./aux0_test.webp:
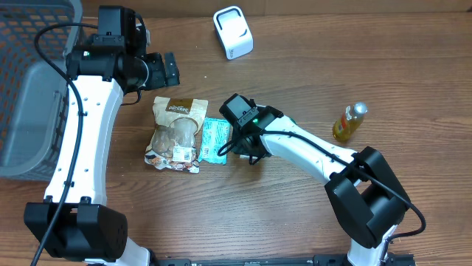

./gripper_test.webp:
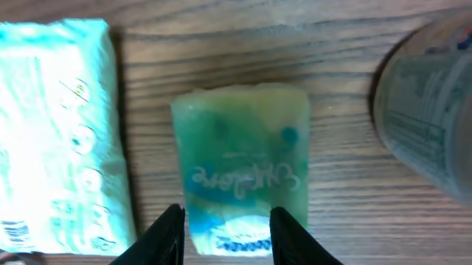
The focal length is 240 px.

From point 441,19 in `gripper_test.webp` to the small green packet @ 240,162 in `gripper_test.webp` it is 101 mm.
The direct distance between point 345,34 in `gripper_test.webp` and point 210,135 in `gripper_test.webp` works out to 73 mm.
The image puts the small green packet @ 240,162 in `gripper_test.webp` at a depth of 91 mm.
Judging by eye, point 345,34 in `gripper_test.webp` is 102 mm from the camera.
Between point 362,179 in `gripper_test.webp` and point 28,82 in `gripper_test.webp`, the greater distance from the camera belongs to point 362,179 in `gripper_test.webp`.
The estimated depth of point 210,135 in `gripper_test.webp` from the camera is 89 mm.
